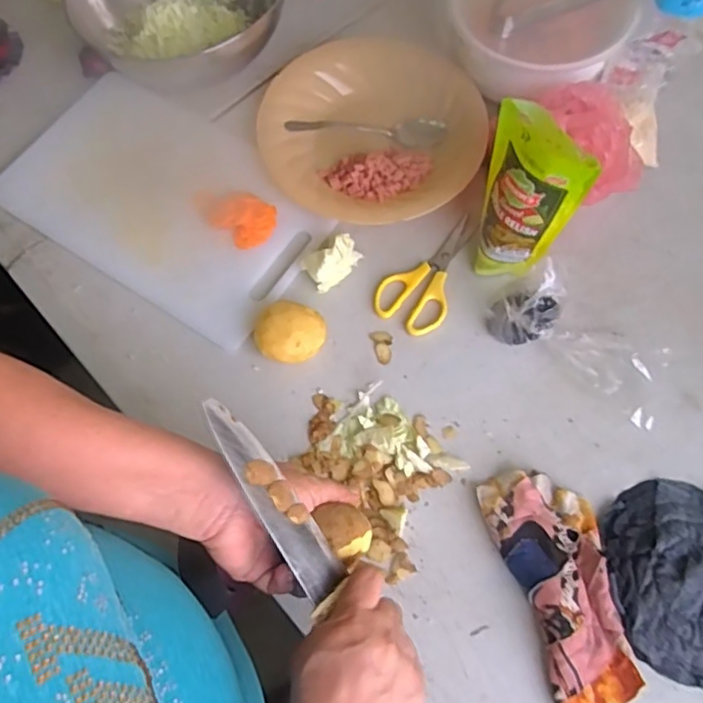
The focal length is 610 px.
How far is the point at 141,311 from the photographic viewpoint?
0.585 meters

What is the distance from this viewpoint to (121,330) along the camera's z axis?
22.65 inches

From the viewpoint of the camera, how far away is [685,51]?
2.047 feet

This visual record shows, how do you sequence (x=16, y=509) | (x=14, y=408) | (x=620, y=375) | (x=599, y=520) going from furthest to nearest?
(x=620, y=375), (x=599, y=520), (x=14, y=408), (x=16, y=509)

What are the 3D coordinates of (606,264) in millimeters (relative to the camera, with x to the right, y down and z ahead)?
(245, -83, 598)

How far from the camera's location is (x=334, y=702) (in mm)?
331

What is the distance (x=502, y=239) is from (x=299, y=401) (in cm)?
23.3

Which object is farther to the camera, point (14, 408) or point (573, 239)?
point (573, 239)

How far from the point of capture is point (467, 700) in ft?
1.497

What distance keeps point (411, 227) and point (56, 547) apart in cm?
47.4

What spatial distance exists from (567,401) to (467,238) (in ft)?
0.622

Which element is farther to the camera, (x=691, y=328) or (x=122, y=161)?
(x=122, y=161)

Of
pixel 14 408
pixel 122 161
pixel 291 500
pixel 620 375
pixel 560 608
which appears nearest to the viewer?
pixel 14 408

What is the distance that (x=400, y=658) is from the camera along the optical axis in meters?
0.349

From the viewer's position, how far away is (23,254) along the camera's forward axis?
607 millimetres

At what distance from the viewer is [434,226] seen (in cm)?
62.7

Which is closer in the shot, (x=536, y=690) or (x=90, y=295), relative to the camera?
(x=536, y=690)

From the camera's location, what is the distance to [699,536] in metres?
0.486

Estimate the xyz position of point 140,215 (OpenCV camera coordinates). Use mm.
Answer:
(-213, -138, 615)

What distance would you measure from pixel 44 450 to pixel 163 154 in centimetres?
41.1

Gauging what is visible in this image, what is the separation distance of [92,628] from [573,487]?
1.332ft

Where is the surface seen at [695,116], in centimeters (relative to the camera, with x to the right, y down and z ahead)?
(35.5, -24.3, 64.7)

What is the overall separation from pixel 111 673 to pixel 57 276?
0.466 meters
